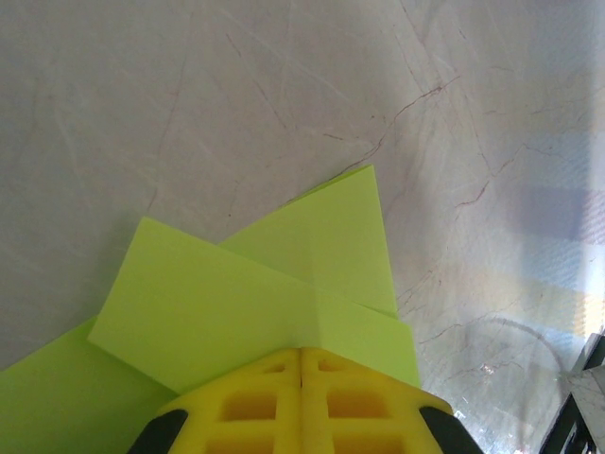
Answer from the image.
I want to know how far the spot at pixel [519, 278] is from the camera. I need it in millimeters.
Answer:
199 millimeters
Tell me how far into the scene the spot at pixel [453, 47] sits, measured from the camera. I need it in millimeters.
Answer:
123 millimeters
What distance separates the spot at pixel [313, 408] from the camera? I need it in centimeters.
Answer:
6.4 centimeters
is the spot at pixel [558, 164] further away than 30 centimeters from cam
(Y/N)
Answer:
N
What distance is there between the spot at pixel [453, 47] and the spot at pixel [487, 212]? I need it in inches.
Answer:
2.8 inches
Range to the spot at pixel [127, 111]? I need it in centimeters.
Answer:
6.0 centimeters
